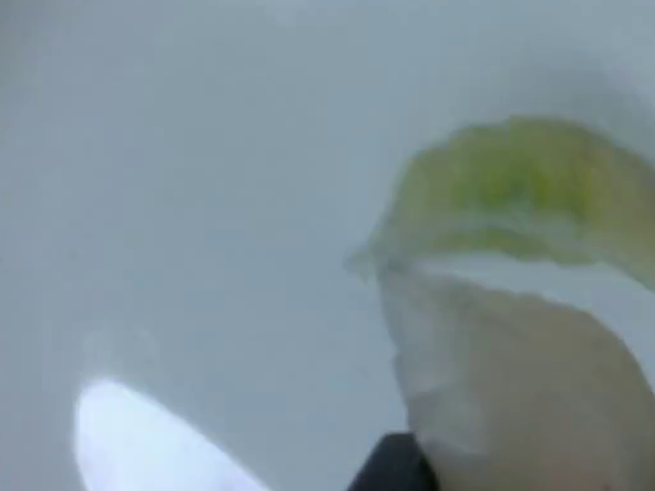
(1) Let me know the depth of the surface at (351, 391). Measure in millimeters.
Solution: About 234 mm
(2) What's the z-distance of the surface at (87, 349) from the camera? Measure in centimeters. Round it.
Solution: About 25 cm
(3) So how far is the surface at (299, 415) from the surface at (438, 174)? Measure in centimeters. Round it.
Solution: About 6 cm
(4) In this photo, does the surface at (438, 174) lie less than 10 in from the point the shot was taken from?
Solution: Yes
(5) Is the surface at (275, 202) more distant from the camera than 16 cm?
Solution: Yes
